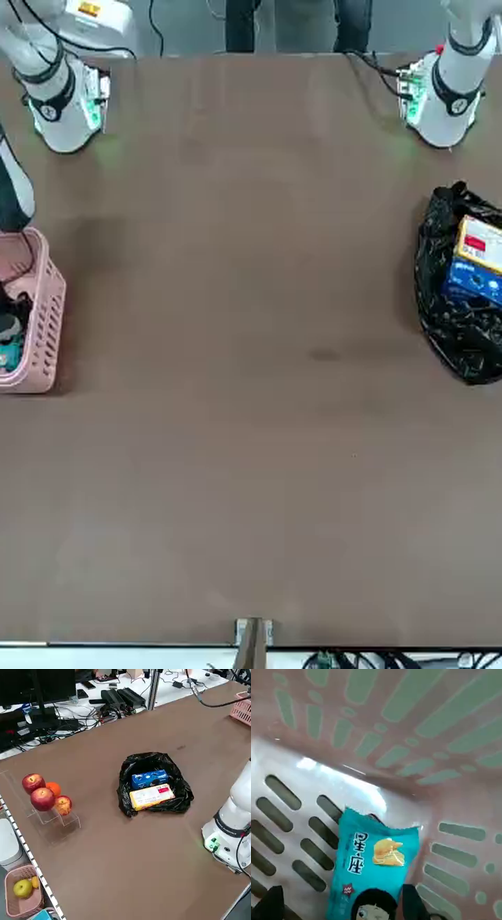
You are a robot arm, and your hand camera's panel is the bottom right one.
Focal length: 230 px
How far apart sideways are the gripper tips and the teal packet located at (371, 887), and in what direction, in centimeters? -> That's 1.8 centimeters right.
